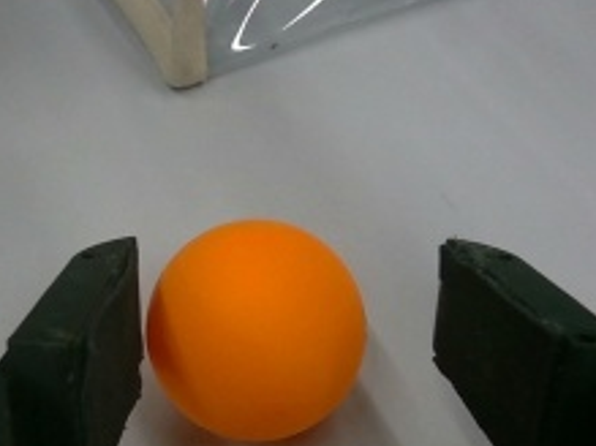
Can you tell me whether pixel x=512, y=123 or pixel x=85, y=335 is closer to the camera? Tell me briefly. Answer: Pixel x=85, y=335, I think.
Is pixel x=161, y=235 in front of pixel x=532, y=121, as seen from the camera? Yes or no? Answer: Yes.
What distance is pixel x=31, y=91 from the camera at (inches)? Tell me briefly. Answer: Looks like 6.4 inches.
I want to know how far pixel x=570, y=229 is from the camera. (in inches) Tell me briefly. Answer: Somewhere near 6.1 inches.
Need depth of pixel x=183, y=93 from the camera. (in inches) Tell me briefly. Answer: Roughly 6.6 inches from the viewpoint.
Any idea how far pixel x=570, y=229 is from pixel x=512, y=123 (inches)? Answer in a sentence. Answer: That's roughly 1.4 inches.
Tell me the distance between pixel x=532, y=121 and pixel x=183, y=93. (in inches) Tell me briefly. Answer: Around 3.9 inches, point to point.
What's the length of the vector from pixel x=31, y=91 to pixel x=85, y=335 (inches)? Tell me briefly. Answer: Around 4.8 inches, point to point.
